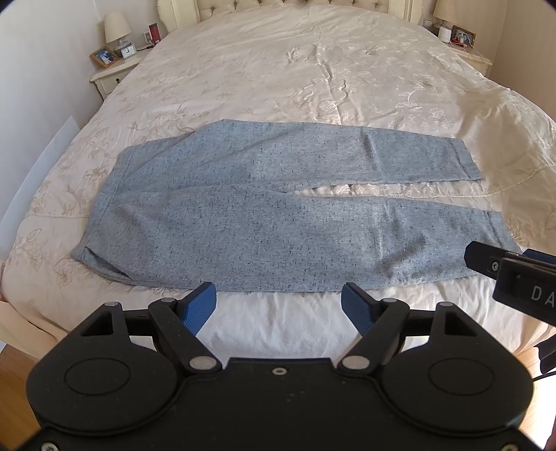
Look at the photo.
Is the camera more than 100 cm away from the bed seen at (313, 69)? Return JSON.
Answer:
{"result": false}
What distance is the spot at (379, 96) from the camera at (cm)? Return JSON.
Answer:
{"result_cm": 64.5}
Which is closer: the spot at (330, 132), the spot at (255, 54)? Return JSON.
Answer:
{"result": "spot at (330, 132)"}
